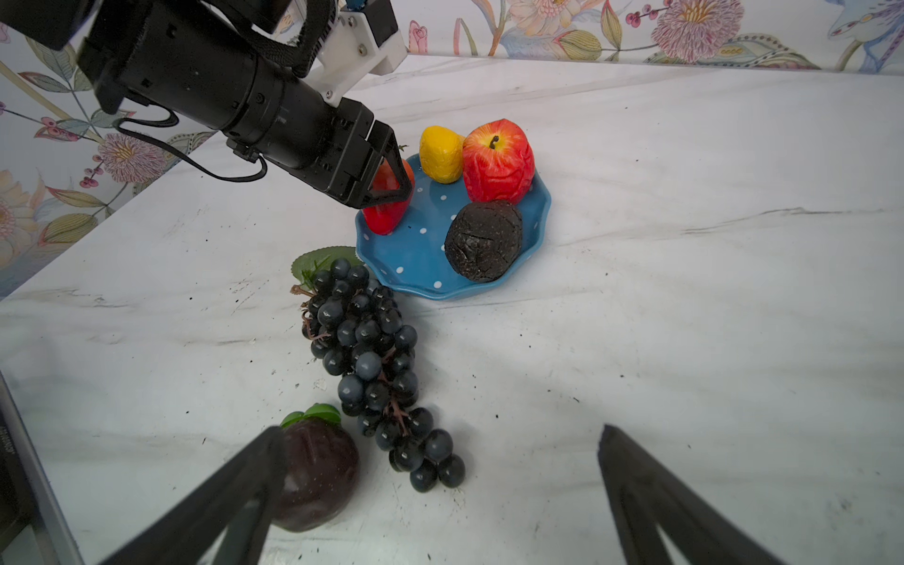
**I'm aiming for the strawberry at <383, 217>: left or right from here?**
Left.

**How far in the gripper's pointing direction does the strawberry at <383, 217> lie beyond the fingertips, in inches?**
About 9.5 in.

